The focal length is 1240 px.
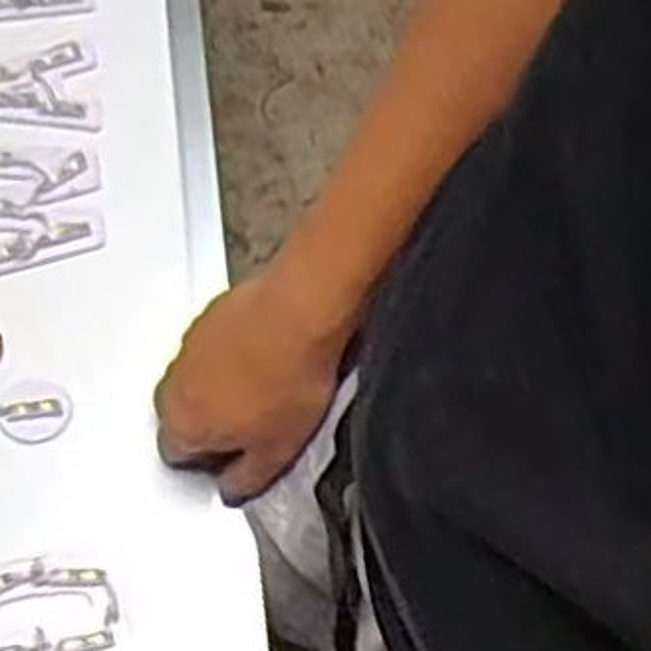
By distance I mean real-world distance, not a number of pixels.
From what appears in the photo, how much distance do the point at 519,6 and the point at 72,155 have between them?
312 millimetres

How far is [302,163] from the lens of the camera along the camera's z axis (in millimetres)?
1613

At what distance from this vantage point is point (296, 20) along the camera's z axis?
65.75 inches

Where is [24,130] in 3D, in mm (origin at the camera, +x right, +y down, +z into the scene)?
(-161, -105, 677)

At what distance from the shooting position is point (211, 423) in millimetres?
547

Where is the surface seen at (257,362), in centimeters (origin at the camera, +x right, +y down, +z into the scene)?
(-2.8, 1.5, 52.0)

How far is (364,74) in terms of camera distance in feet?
5.53

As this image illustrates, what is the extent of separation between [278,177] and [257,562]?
1.04 m

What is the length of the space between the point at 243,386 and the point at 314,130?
3.709ft

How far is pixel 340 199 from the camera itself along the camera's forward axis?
47.8cm

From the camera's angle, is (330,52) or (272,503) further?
(330,52)

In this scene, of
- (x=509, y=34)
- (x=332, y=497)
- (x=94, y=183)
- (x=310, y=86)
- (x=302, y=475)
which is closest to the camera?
(x=509, y=34)

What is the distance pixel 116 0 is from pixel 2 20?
0.06 m

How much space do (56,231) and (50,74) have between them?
97 mm

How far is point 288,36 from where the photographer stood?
165.6 cm

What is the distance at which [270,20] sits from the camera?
5.448 ft

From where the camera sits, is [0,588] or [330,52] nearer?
[0,588]

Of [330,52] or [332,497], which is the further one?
[330,52]

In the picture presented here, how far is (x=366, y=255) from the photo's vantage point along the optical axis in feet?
1.58

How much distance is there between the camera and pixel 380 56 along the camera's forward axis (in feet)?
5.67

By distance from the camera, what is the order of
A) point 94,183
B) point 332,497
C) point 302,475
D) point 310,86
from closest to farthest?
point 332,497, point 302,475, point 94,183, point 310,86

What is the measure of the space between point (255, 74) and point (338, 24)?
0.15 meters

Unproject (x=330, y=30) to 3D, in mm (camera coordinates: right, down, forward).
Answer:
(7, -395, 1675)
